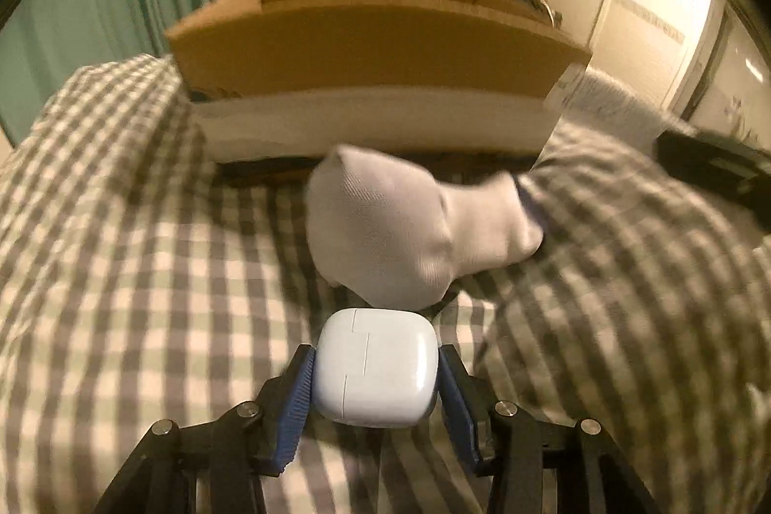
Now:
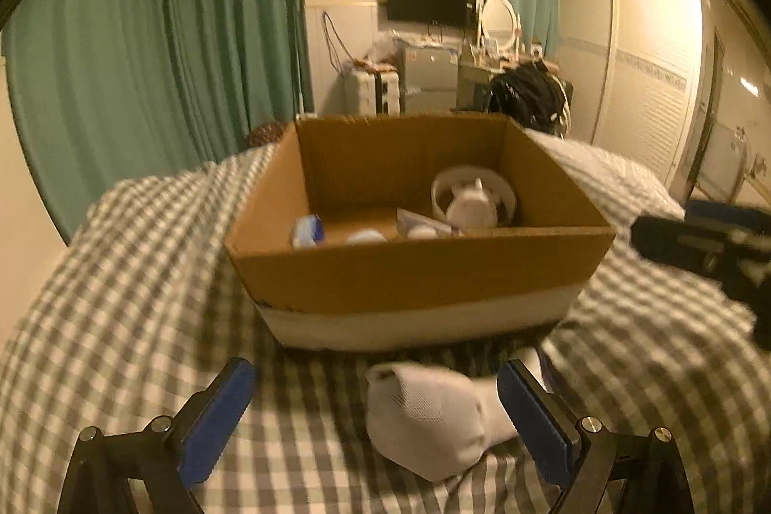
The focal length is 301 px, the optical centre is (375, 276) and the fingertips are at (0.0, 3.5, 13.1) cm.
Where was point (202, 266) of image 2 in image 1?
[149, 116]
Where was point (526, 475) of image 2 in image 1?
[510, 321]
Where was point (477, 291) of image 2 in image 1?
[432, 76]
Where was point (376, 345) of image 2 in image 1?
[324, 147]
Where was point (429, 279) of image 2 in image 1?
[376, 50]
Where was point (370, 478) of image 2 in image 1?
[313, 315]
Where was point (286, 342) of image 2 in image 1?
[222, 153]
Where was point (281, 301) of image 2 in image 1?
[216, 84]
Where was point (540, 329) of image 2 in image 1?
[517, 164]
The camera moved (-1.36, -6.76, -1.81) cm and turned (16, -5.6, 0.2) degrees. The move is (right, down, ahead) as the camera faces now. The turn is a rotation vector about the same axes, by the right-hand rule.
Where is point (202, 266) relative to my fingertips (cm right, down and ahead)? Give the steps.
Match in image 1: (149, 116)
Lens distortion: too large to triangulate
Depth by eye: about 21.6 cm
Right of the camera: about -14.1 cm
Down from the camera: about -0.9 cm
Offset = (right, down, depth) - fingertips = (-14.1, -0.9, 21.6) - (0.0, 3.5, 13.1) = (-14.1, -4.4, 8.5) cm
Between the fingers? no
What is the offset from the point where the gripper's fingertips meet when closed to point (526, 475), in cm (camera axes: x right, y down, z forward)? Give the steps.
Match in image 1: (510, 321)
Lens distortion: too large to triangulate
Depth by eye: about 14.2 cm
Right of the camera: about 9.6 cm
Down from the camera: about 12.6 cm
Offset = (right, down, depth) - fingertips = (9.6, 12.6, 14.2) - (0.0, 3.5, 13.1) = (9.6, 9.1, 1.1) cm
Between the fingers? no
